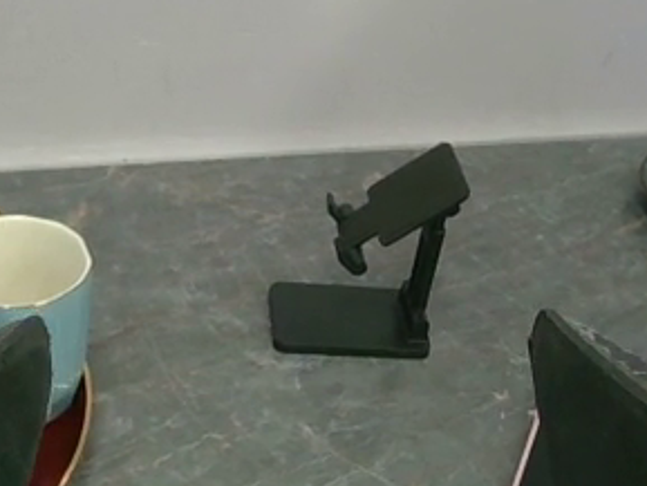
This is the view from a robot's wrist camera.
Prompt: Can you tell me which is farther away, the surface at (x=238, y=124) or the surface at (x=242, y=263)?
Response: the surface at (x=238, y=124)

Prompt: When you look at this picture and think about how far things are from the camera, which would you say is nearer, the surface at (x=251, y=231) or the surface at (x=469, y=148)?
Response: the surface at (x=251, y=231)

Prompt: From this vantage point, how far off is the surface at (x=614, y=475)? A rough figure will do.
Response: approximately 11 centimeters

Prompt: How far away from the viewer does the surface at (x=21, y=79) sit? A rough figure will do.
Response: approximately 74 centimeters

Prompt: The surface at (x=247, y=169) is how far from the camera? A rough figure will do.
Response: approximately 81 centimeters

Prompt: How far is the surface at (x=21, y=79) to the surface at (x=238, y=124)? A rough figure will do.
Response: approximately 21 centimeters

